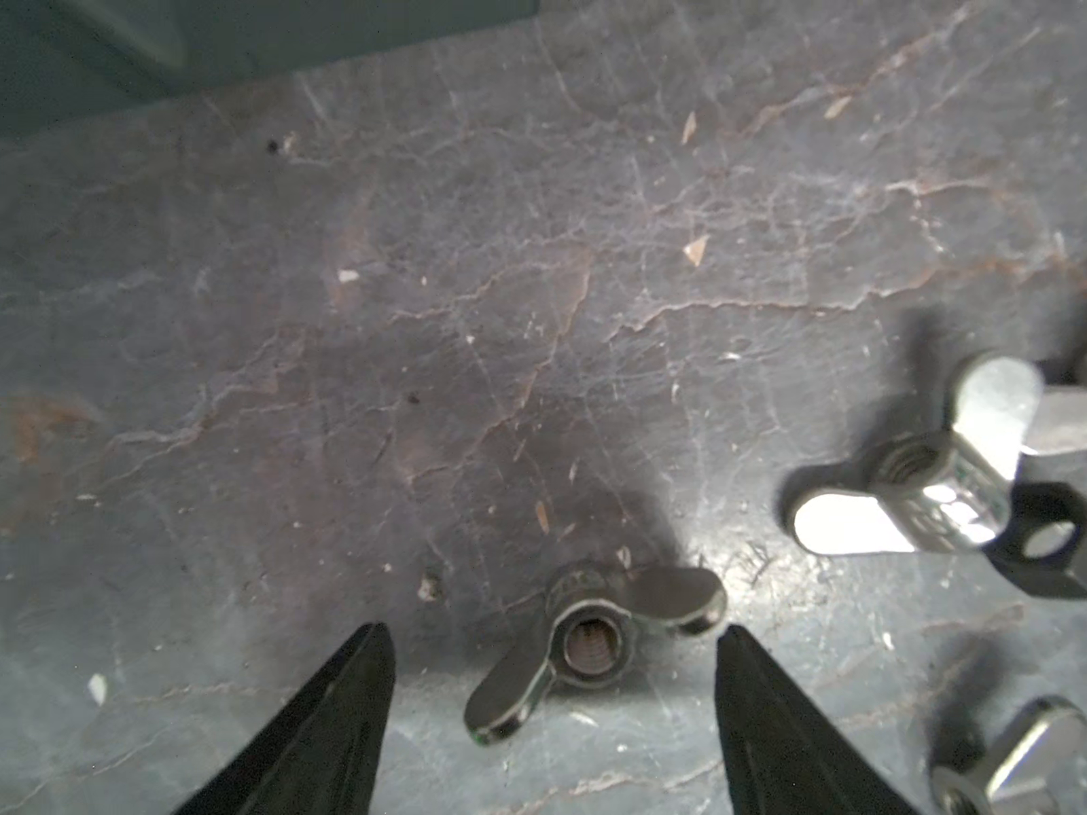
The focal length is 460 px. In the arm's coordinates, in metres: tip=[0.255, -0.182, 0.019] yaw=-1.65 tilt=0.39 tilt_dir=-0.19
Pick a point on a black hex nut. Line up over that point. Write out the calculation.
Black hex nut: pixel (1060, 540)
Where the gripper would land: (540, 618)
Gap right in the picture ≈ 0.112 m
Gap up in the picture ≈ 0.020 m
Picture right, in the arm's axes = (cos(yaw), sin(yaw)) = (cos(-1.65), sin(-1.65)) = (-0.079, -0.997)
Picture up, in the arm's axes = (-sin(yaw), cos(yaw)) = (0.997, -0.079)
Move = gap right · picture right + gap up · picture up = 0.112 · (-0.079, -0.997) + 0.020 · (0.997, -0.079) = (0.011, -0.113) m
Goal = tip + move = (0.255, -0.182) + (0.011, -0.113) = (0.266, -0.295) m
Length of the move = √(0.011² + (-0.113)²) = 0.114 m
Lined up before the move (within 0.02 m)? 0.114 ≥ 0.02, so no
